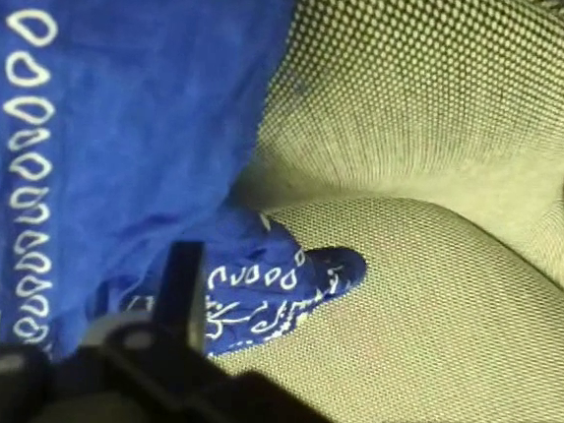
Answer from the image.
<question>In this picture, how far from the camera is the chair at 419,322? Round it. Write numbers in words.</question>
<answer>nineteen inches</answer>
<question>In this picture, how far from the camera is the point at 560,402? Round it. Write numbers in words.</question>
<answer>twenty inches</answer>
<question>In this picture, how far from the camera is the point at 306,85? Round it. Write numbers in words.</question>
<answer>eight inches</answer>
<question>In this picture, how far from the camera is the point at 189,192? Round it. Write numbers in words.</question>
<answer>seven inches</answer>
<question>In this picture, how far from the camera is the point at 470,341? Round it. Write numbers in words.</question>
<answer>nineteen inches</answer>
